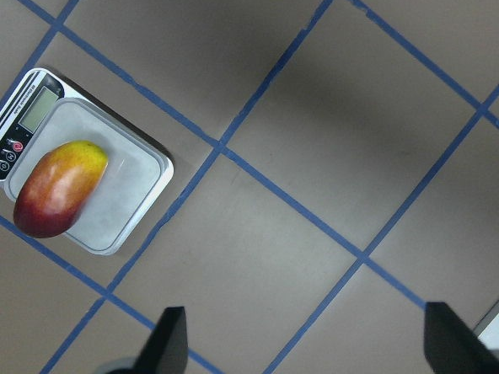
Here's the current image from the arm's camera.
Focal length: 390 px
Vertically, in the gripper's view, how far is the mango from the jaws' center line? up: 11 millimeters
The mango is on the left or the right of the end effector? left
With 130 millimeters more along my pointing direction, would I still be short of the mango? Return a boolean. true
